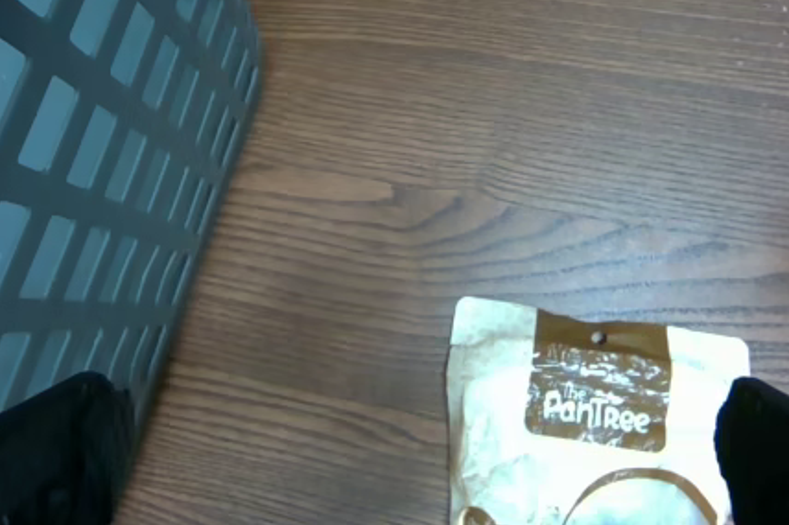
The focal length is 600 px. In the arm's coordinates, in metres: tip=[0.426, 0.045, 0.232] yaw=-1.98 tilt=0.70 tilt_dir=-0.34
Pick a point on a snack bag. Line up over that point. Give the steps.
Snack bag: at (583, 400)
Spot straight below the gripper: (432, 366)
Gap right in the image ≈ 0.079 m
Gap up in the image ≈ -0.017 m
Image right, in the arm's axes = (cos(yaw), sin(yaw)) = (cos(-1.98), sin(-1.98)) = (-0.398, -0.917)
Image up, in the arm's axes = (-sin(yaw), cos(yaw)) = (0.917, -0.398)
Move = gap right * image right + gap up * image up = 0.079 * (-0.398, -0.917) + (-0.017) * (0.917, -0.398) = (-0.047, -0.066) m
New position = tip + move = (0.426, 0.045) + (-0.047, -0.066) = (0.379, -0.021) m
Length of the move = sqrt((-0.047)^2 + (-0.066)^2) = 0.081 m
Lined up already (within 0.02 m)? 0.081 >= 0.02, so no
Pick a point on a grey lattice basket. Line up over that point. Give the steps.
Grey lattice basket: at (39, 46)
Spot straight below the gripper: (432, 366)
Gap right in the image ≈ -0.103 m
Gap up in the image ≈ 0.089 m
Image right, in the arm's axes = (cos(yaw), sin(yaw)) = (cos(-1.98), sin(-1.98)) = (-0.398, -0.917)
Image up, in the arm's axes = (-sin(yaw), cos(yaw)) = (0.917, -0.398)
Move = gap right * image right + gap up * image up = -0.103 * (-0.398, -0.917) + 0.089 * (0.917, -0.398) = (0.123, 0.059) m
New position = tip + move = (0.426, 0.045) + (0.123, 0.059) = (0.549, 0.104) m
Length of the move = sqrt(0.123^2 + 0.059^2) = 0.136 m
Lined up already (within 0.02 m)? 0.136 >= 0.02, so no
